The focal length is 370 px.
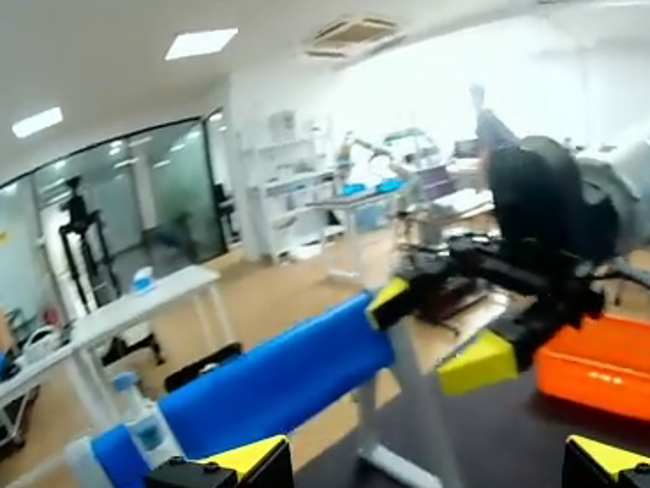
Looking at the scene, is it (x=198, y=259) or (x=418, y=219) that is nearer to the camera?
(x=418, y=219)

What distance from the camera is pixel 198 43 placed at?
313.9 cm

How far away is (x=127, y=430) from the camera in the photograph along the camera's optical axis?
205 millimetres

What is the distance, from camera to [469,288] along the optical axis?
2663mm

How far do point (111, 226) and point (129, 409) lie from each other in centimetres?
576.0

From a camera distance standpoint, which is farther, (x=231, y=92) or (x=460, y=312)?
(x=231, y=92)

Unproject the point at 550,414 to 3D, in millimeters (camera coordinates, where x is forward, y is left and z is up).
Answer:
(424, -316, -243)

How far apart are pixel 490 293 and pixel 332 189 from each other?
9.875 feet

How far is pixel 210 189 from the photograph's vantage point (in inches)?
230.96

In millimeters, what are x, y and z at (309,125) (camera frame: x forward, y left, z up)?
(5099, 285, 1651)

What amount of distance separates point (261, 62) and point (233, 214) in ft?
8.121

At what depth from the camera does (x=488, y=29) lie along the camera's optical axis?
3.528 meters

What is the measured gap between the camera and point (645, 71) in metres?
3.077

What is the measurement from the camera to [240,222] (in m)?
5.105

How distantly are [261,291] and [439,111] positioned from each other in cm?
394.5

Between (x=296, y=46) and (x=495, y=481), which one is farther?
(x=296, y=46)

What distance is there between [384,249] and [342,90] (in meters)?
2.672

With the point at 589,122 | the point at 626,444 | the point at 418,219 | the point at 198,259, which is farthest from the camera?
the point at 198,259

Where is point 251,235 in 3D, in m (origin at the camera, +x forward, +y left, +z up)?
(5.036, 1.010, 0.138)

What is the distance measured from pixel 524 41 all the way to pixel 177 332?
520.8 cm

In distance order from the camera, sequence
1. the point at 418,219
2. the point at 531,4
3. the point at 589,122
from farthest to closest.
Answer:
the point at 589,122, the point at 531,4, the point at 418,219

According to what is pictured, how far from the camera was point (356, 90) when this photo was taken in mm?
5479

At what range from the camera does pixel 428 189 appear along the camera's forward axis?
2191 mm
